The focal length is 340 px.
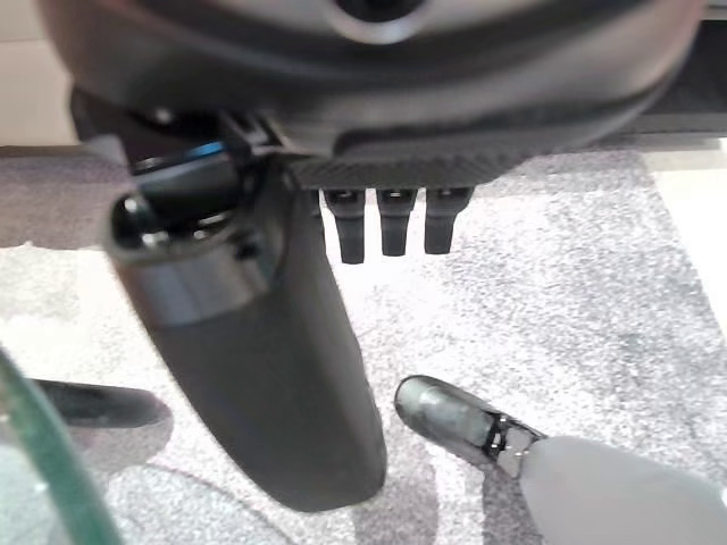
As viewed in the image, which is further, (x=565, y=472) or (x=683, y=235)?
(x=683, y=235)

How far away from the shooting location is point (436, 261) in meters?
0.478

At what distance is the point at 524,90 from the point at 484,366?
1.388 ft

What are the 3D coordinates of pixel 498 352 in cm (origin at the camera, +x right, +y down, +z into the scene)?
(17.2, 8.8, 43.1)

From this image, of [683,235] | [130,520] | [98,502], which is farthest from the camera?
[683,235]

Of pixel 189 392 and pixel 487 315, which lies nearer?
pixel 189 392

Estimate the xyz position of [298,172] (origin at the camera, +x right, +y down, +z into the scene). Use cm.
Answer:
(-1.3, -2.2, 6.8)

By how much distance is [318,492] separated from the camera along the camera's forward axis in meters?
0.097

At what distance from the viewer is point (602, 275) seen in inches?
17.85

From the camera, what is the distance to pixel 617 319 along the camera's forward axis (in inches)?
17.10

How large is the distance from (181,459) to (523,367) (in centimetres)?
43.6

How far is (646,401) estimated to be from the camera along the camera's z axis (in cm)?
41.0

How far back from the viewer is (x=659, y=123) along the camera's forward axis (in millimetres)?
505

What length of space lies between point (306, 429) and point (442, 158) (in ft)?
0.219

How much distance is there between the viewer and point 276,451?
83 millimetres

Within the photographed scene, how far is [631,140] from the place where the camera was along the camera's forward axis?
0.523 metres

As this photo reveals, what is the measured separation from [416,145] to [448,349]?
1.342 feet

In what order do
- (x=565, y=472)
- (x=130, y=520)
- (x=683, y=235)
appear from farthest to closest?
(x=683, y=235), (x=130, y=520), (x=565, y=472)

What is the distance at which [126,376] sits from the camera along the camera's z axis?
1.489ft

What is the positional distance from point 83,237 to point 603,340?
29.27 inches

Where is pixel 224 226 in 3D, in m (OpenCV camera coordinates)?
(-0.022, -0.009, 0.054)

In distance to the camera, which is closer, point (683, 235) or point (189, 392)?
point (189, 392)

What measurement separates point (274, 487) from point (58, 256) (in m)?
0.608
